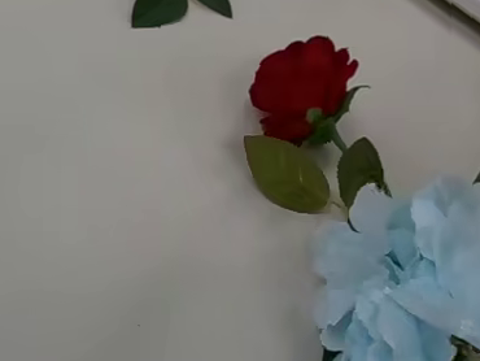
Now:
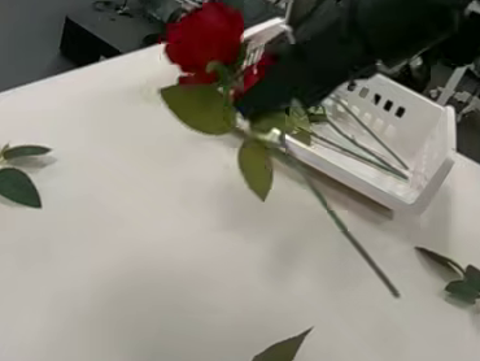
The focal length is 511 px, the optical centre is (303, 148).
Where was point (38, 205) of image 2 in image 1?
[229, 15]
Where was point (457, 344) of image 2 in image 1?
out of view
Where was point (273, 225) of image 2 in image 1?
[448, 76]
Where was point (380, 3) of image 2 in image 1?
out of view
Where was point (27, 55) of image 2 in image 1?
out of view
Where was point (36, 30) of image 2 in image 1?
out of view
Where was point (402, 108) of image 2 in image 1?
out of view
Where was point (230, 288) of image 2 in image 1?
[407, 125]
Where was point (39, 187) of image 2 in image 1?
out of view
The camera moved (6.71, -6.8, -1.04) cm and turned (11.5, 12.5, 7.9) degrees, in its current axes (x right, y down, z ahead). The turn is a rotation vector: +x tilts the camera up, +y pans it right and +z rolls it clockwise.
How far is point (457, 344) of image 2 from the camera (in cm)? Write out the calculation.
Same point in image 1: out of view, so can't triangulate
Estimated depth ~ 56.4 cm
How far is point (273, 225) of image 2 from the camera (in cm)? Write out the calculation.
Same point in image 1: (448, 76)
Lens distortion: small
Corrected for the turn = (448, 76) rotated by (-11.5, -12.5, -7.9) degrees = (328, 169)
Parallax in y = 169 - 225 = -56 px
Pixels from centre = 169 - 148 = 21 px
Depth = (focal length * move down - pixels from centre * move ahead) / parallax = (511 * (-6.8) - 21 * (-1.04)) / (-56) = (-3474.8 - (-21.84)) / (-56) = -3452.96 / (-56) = 61.7 cm
